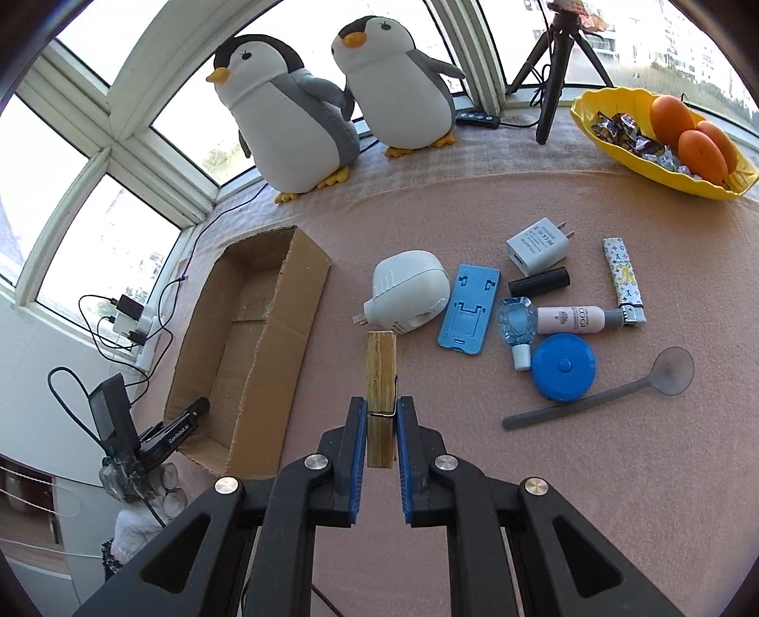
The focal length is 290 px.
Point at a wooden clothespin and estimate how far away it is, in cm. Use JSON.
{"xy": [381, 375], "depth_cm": 12.1}
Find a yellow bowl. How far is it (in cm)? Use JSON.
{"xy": [585, 124], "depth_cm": 20.1}
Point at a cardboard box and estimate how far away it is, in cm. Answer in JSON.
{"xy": [285, 332], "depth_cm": 26.3}
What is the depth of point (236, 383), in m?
0.324
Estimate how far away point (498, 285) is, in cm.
23.3
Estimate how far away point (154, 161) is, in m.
0.460
